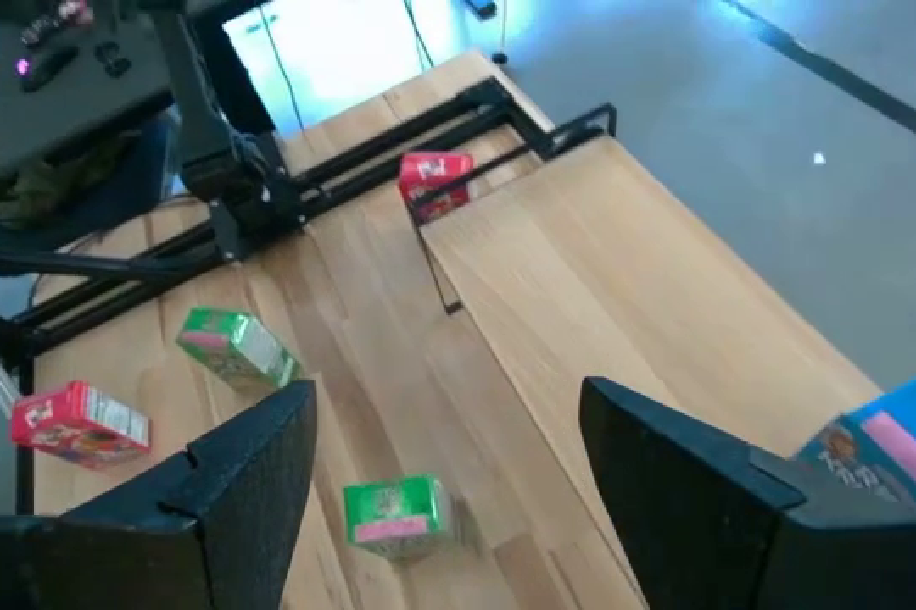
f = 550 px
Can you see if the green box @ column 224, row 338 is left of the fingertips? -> yes
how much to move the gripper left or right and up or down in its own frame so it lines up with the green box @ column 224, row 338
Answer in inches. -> left 7.0; down 6.1
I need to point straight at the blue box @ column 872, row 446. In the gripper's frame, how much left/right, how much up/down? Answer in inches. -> right 7.2; down 3.0
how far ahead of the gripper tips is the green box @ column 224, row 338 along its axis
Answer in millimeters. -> 379
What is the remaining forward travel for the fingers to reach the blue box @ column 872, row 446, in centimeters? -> 9.3
